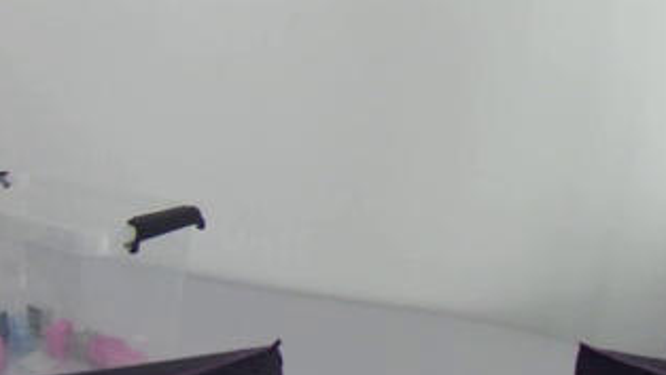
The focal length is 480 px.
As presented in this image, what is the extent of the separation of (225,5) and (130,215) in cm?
44.0

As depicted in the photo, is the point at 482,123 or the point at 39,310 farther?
the point at 482,123

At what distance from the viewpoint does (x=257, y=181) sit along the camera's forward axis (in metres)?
0.795

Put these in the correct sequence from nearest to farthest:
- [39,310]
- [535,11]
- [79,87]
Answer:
1. [39,310]
2. [535,11]
3. [79,87]

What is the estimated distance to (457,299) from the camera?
0.796 meters

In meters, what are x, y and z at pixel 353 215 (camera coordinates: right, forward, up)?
(0.033, 0.791, -0.045)

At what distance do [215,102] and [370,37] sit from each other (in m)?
0.275

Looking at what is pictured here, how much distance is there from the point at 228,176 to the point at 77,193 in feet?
1.064

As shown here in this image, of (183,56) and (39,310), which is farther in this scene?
(183,56)

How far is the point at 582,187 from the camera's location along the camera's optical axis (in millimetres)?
767

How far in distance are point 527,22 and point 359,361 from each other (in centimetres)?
60.8

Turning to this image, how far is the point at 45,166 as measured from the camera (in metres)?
0.814

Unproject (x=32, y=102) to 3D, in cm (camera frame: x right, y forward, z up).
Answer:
(-59.6, 80.4, 17.5)

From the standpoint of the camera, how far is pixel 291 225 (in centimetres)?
79.9

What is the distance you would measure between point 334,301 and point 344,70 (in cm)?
37.6

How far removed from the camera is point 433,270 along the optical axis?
793mm

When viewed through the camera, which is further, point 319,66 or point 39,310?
point 319,66

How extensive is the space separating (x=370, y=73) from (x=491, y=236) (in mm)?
341

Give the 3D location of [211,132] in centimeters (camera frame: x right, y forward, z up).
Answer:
(-20.6, 79.2, 9.3)

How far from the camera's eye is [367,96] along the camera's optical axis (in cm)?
77.2

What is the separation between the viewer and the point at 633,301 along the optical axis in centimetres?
78.0

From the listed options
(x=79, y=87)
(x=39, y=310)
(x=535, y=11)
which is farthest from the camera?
(x=79, y=87)

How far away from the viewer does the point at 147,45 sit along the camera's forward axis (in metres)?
0.784
